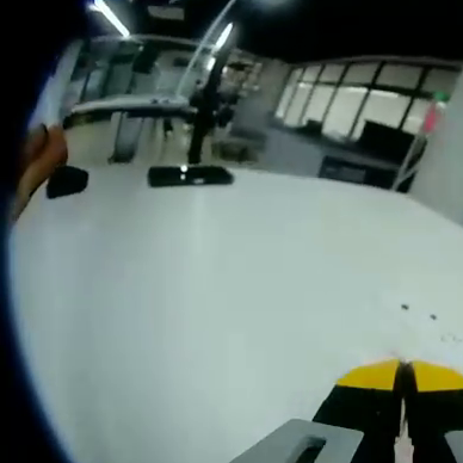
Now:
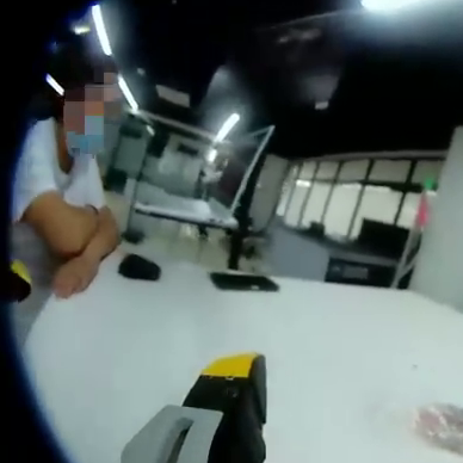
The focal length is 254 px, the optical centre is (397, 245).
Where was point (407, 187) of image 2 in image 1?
[416, 94]
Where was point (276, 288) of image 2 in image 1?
[229, 180]
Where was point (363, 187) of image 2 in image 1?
[369, 91]
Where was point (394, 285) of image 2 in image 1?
[393, 188]
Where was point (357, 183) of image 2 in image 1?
[363, 86]
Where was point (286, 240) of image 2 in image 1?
[281, 139]
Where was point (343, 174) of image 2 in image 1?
[348, 77]
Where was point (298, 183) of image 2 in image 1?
[301, 85]
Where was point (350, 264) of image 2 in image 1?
[347, 165]
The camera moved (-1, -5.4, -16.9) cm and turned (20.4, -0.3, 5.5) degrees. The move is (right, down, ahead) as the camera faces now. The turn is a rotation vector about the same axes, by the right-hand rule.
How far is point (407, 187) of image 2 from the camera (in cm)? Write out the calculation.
Same point in image 1: (416, 94)
Lens distortion: too large to triangulate
Depth by eye ≈ 401.5 cm
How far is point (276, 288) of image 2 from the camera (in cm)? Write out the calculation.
Same point in image 1: (229, 180)
Lens distortion: too large to triangulate
Depth by eye ≈ 55.3 cm
